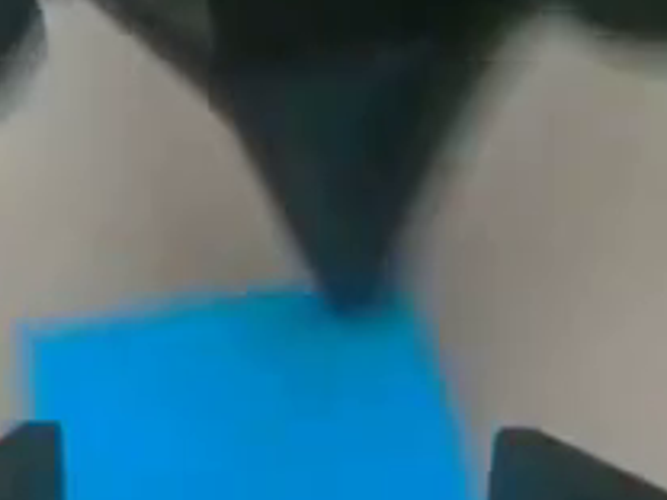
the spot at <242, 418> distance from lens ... 19.2 cm
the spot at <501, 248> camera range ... 21.5 cm
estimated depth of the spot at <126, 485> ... 18.3 cm
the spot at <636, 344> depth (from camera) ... 20.8 cm
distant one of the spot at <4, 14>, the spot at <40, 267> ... the spot at <40, 267>
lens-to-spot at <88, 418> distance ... 18.8 cm
